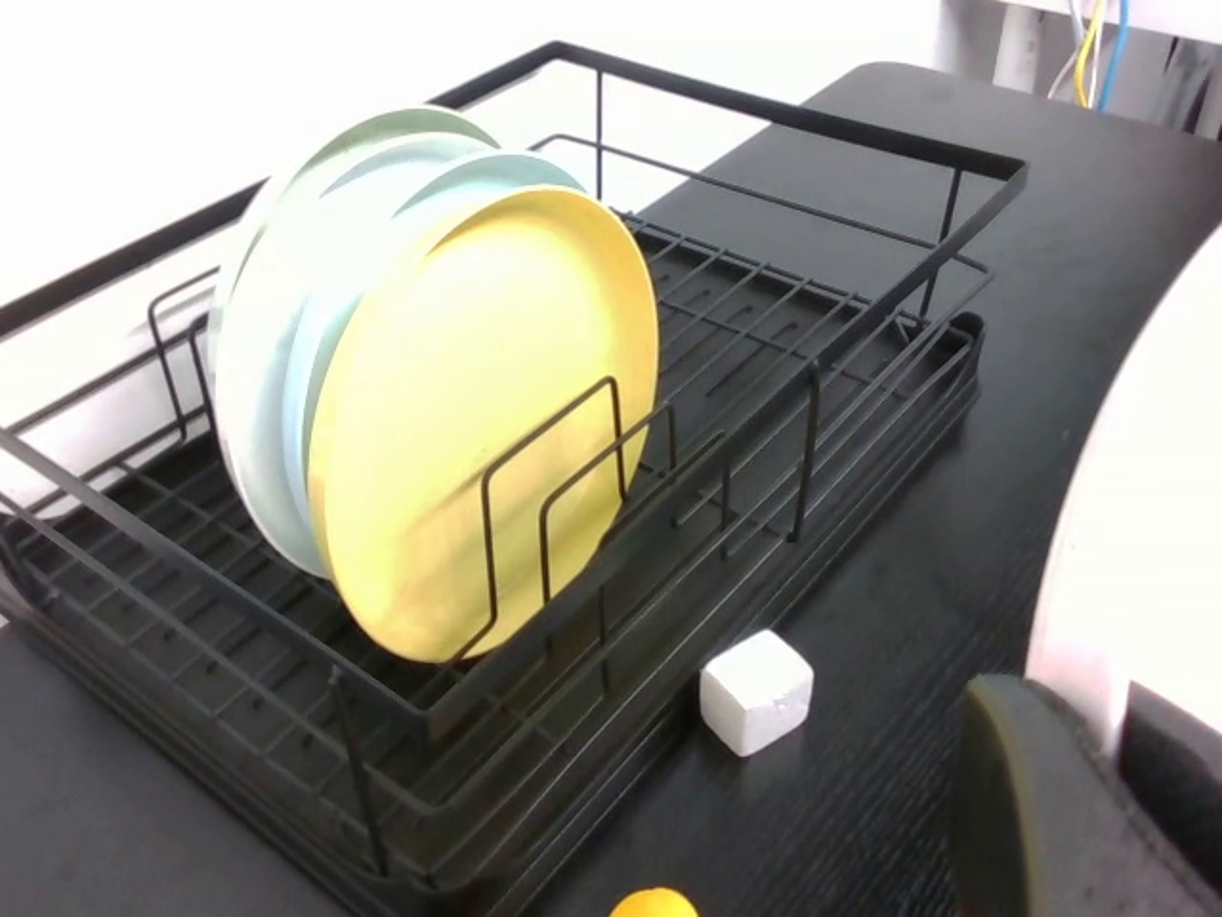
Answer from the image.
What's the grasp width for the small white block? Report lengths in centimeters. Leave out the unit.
4.9
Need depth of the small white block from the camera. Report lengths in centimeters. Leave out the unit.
46.8
